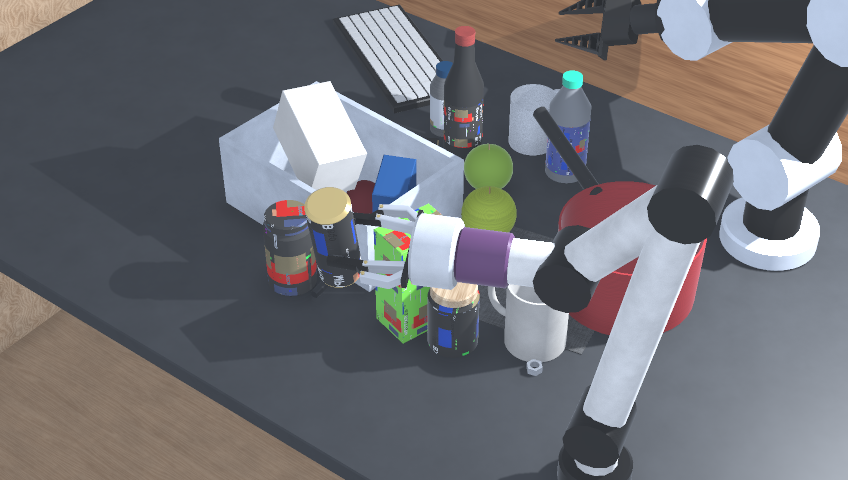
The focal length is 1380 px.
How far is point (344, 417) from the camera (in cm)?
175.7
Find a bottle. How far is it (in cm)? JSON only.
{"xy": [463, 97], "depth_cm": 206.7}
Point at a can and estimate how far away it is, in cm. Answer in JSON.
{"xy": [332, 233], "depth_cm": 155.3}
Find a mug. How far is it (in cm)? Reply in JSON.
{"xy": [524, 120], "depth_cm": 214.0}
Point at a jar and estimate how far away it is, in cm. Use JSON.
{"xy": [453, 320], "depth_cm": 178.5}
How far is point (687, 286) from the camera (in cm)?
183.9
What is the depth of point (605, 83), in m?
2.38
